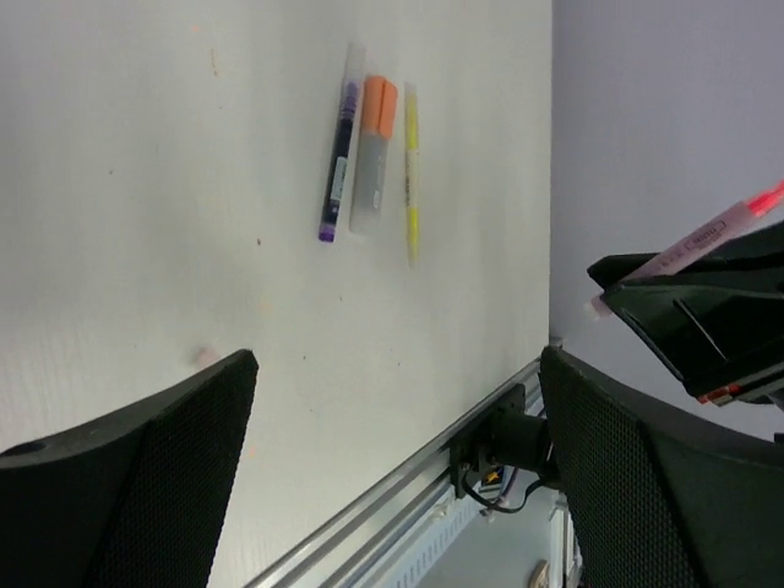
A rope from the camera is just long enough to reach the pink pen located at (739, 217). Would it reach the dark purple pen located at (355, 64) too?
no
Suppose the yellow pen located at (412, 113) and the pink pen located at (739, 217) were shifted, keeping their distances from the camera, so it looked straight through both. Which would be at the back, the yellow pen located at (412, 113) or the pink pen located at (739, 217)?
the yellow pen
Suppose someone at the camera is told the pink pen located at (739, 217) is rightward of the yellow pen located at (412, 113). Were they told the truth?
yes
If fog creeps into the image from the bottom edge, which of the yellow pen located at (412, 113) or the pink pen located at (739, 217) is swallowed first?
the pink pen
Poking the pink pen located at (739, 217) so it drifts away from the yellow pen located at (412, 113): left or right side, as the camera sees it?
left
